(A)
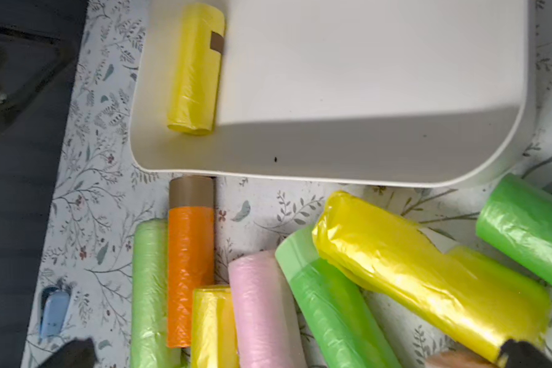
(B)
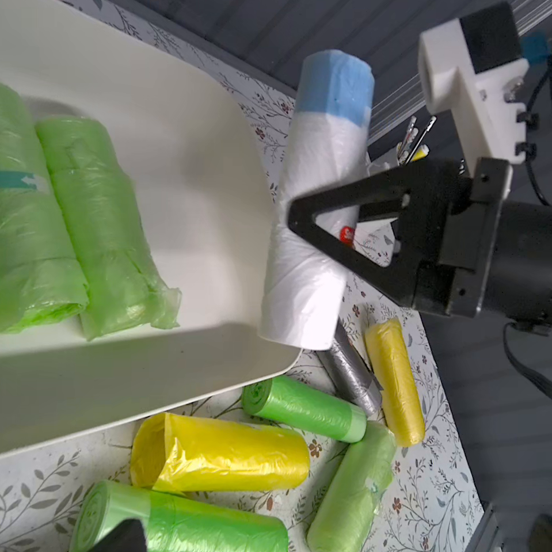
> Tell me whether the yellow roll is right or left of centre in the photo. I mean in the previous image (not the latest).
right
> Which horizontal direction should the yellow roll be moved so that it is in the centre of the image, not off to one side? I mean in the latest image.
right
